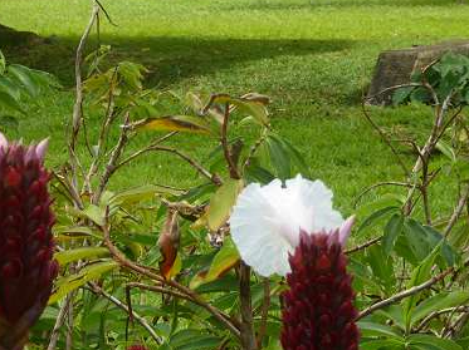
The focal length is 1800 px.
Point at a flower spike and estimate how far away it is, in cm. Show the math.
Pixel: (13, 242)
Endpoints: (8, 348), (15, 144)
Apparent size = √((15 - 8)² + (348 - 144)²) = 204 px
Physical size ≈ 13.1 cm
Depth = focal length × physical size / apparent size = 1800 × 13.1 / 204 = 115.6 cm
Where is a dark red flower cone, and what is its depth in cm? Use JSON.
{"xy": [321, 339], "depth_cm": 121.3}
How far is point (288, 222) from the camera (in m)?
1.344
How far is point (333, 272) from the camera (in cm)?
123.1
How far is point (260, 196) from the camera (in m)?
1.356
